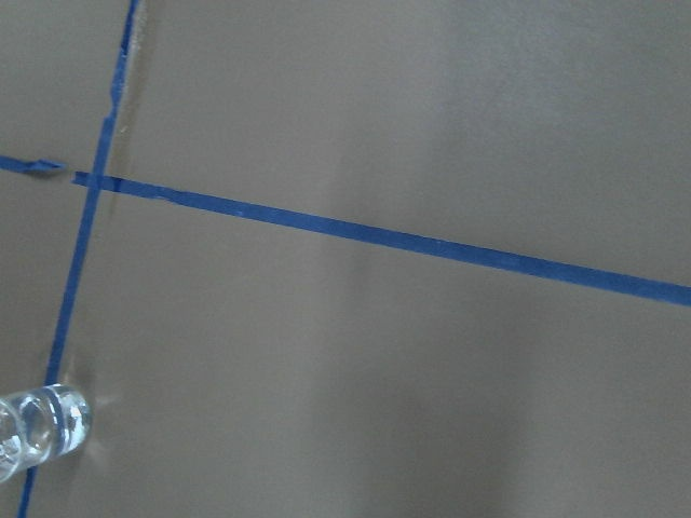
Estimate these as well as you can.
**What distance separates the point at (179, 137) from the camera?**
Its depth is about 35.4 cm.

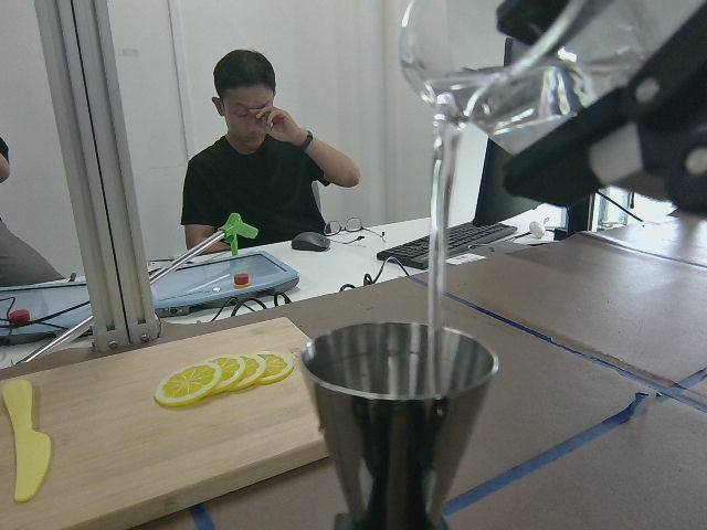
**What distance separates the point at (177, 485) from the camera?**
Its depth is about 34.0 cm.

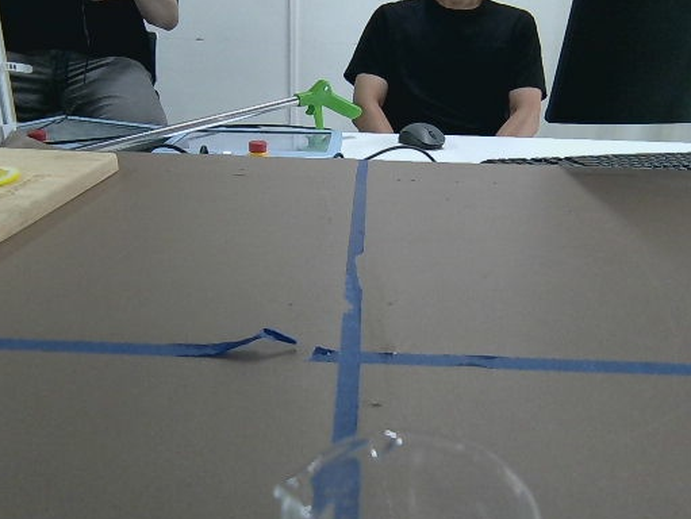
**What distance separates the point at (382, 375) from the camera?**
Its depth is about 28.5 cm.

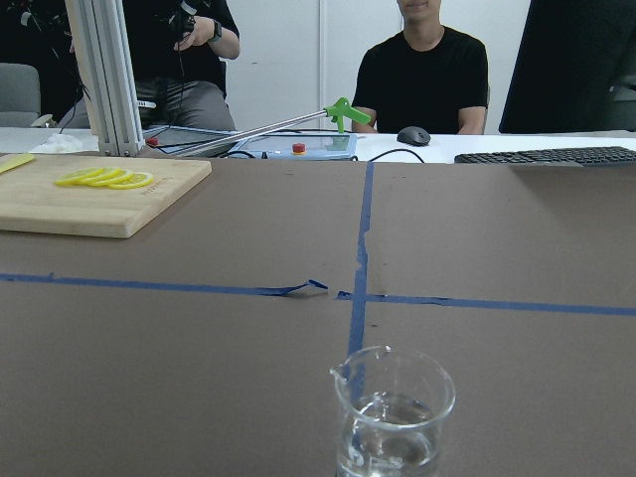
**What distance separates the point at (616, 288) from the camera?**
Its depth is about 38.1 cm.

